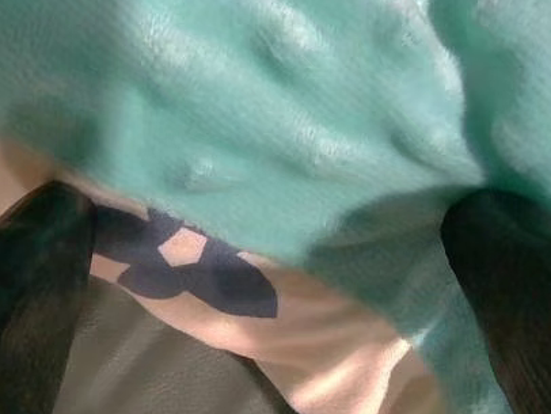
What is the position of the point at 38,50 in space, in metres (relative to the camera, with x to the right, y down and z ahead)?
(-0.032, -0.021, 0.071)

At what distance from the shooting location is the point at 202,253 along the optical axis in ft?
0.361

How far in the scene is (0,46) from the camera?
71 mm

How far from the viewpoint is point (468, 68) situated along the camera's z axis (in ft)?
0.265

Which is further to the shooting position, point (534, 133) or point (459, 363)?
point (459, 363)

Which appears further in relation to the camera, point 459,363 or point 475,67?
point 459,363

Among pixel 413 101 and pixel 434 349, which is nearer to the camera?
pixel 413 101

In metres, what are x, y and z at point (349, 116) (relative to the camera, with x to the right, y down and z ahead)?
(0.011, -0.013, 0.081)

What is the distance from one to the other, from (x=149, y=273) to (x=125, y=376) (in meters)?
0.082

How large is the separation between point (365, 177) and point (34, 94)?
5.3 cm

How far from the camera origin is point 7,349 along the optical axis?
0.063m

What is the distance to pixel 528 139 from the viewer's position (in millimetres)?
85

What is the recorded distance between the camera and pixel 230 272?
113mm

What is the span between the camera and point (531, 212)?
0.287 feet

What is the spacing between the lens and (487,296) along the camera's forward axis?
0.300 ft

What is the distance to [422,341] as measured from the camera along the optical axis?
0.111 m

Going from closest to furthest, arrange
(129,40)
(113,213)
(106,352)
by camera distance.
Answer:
(129,40) < (113,213) < (106,352)

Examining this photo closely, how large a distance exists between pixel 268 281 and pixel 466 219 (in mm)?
40

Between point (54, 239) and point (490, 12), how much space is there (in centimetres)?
6.8

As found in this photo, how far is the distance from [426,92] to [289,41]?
2.2 cm

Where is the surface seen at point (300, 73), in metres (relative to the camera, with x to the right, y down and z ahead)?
(0.003, -0.018, 0.076)

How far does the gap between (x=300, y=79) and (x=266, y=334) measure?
0.063 metres

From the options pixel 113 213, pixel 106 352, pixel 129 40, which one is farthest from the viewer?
pixel 106 352
